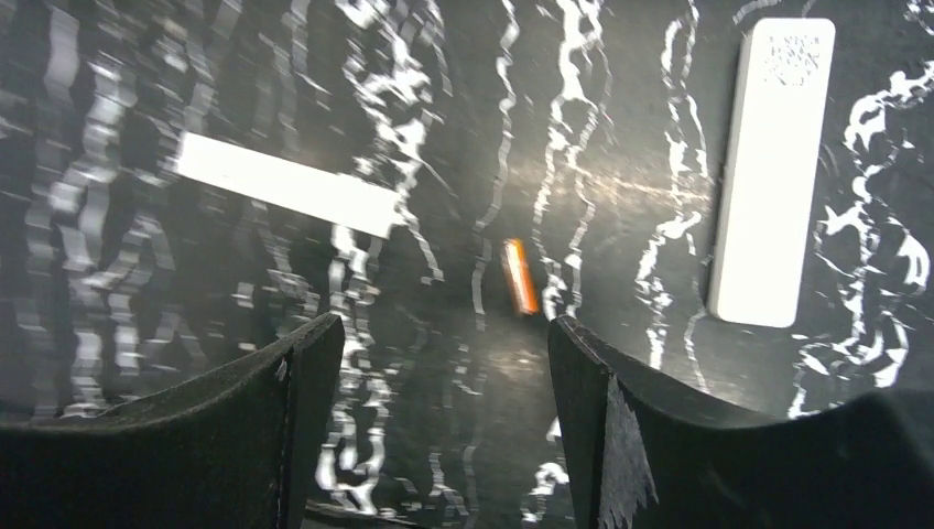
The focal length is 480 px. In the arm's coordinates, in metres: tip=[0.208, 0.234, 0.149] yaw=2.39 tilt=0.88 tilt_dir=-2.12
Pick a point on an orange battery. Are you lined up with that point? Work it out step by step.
Orange battery: pixel (513, 252)
Spot straight below the gripper: (506, 294)
Error right in the image ~ 0.005 m
Error up in the image ~ 0.025 m
Image right, in the arm's axes = (cos(yaw), sin(yaw)) = (cos(2.39), sin(2.39)) = (-0.731, 0.683)
Image up, in the arm's axes = (-sin(yaw), cos(yaw)) = (-0.683, -0.731)
Move = error right * image right + error up * image up = 0.005 * (-0.731, 0.683) + 0.025 * (-0.683, -0.731) = (-0.021, -0.015) m
New position = tip + move = (0.208, 0.234) + (-0.021, -0.015) = (0.187, 0.219) m
Distance to move = sqrt((-0.021)**2 + (-0.015)**2) = 0.026 m
Lined up (within 0.02 m)? 0.026 >= 0.02, so no
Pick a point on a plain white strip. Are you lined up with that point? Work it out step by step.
Plain white strip: pixel (332, 197)
Spot straight below the gripper: (506, 294)
Error right in the image ~ -0.109 m
Error up in the image ~ 0.061 m
Image right, in the arm's axes = (cos(yaw), sin(yaw)) = (cos(2.39), sin(2.39)) = (-0.731, 0.683)
Image up, in the arm's axes = (-sin(yaw), cos(yaw)) = (-0.683, -0.731)
Move = error right * image right + error up * image up = -0.109 * (-0.731, 0.683) + 0.061 * (-0.683, -0.731) = (0.038, -0.119) m
New position = tip + move = (0.208, 0.234) + (0.038, -0.119) = (0.246, 0.115) m
Distance to move = sqrt(0.038**2 + (-0.119)**2) = 0.125 m
Lined up (within 0.02 m)? 0.125 >= 0.02, so no
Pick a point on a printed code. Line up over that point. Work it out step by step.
Printed code: pixel (792, 57)
Spot straight below the gripper: (506, 294)
Error right in the image ~ 0.143 m
Error up in the image ~ 0.118 m
Image right, in the arm's axes = (cos(yaw), sin(yaw)) = (cos(2.39), sin(2.39)) = (-0.731, 0.683)
Image up, in the arm's axes = (-sin(yaw), cos(yaw)) = (-0.683, -0.731)
Move = error right * image right + error up * image up = 0.143 * (-0.731, 0.683) + 0.118 * (-0.683, -0.731) = (-0.185, 0.011) m
New position = tip + move = (0.208, 0.234) + (-0.185, 0.011) = (0.023, 0.245) m
Distance to move = sqrt((-0.185)**2 + 0.011**2) = 0.185 m
Lined up before the move (within 0.02 m)? 0.185 >= 0.02, so no
